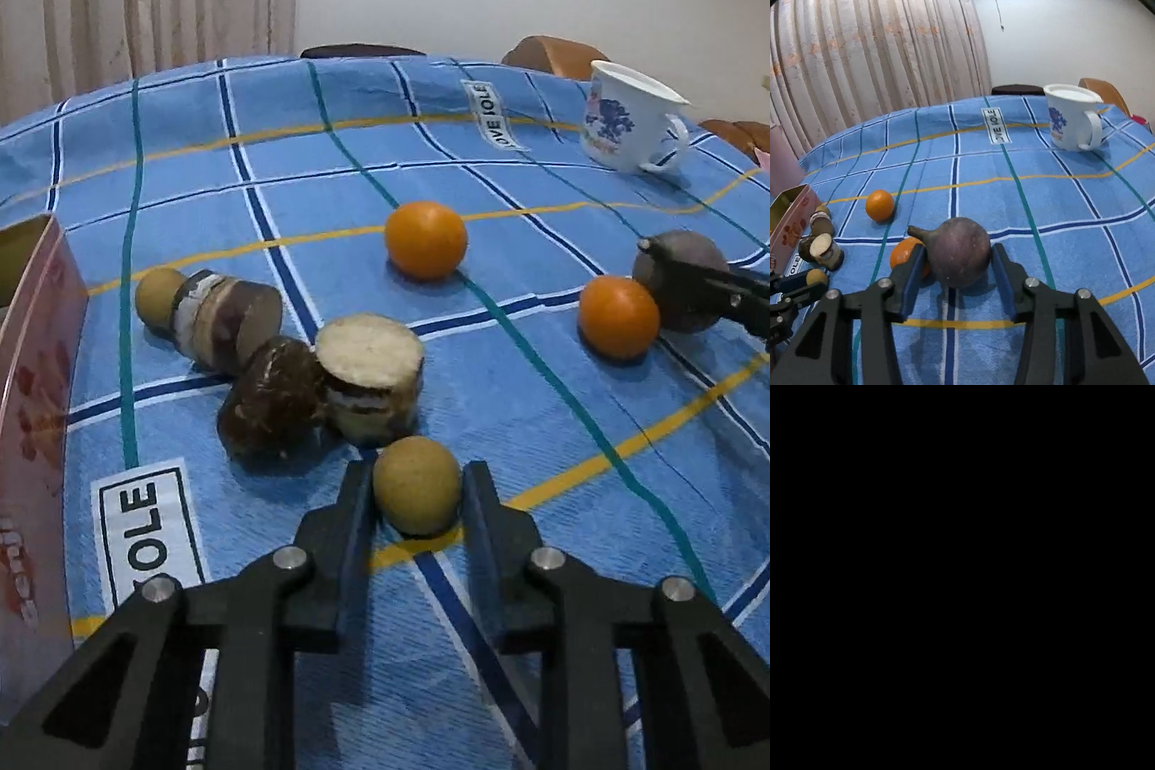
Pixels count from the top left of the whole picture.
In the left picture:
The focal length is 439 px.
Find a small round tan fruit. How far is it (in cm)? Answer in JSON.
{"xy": [417, 496], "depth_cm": 10.9}
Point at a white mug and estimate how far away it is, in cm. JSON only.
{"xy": [630, 119], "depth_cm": 31.9}
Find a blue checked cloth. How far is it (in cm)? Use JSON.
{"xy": [551, 385], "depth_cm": 16.3}
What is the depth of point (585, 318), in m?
0.178
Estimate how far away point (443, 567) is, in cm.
11.2
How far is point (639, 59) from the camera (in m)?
1.814
